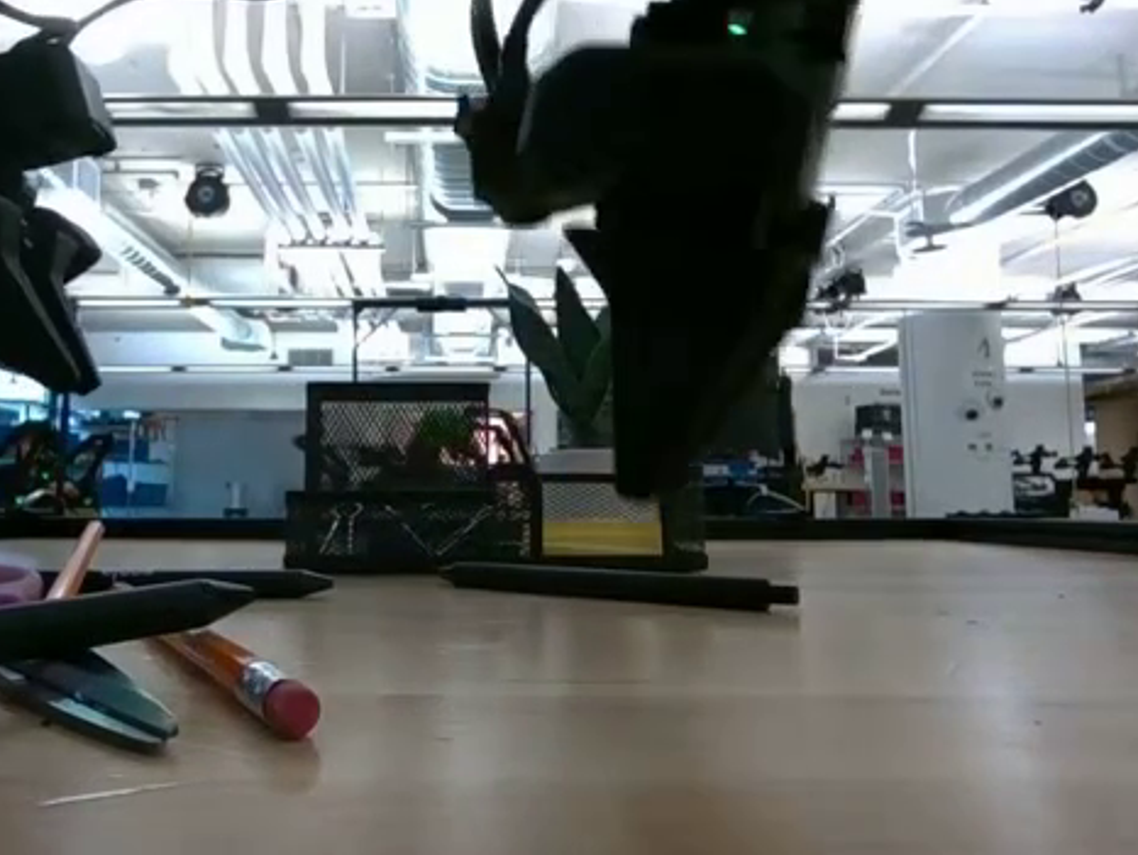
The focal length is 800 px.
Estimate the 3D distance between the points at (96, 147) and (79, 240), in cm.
5.6
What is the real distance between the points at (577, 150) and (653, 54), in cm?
2.4
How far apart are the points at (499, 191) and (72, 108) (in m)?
0.19
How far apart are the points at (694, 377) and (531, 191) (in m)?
0.10
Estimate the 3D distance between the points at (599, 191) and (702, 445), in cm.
9.5
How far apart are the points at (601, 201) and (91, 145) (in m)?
0.24
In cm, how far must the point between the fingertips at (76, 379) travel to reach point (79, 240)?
10.0
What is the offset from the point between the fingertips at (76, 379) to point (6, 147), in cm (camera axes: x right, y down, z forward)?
-3.2, -10.0, 0.2
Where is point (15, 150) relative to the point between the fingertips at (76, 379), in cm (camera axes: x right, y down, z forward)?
-3.0, -10.0, 0.7
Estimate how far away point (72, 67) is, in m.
0.33
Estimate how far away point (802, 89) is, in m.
0.16
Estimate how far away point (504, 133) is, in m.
0.24
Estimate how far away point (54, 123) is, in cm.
33.6
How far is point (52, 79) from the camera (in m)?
0.32
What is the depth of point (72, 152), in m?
0.36
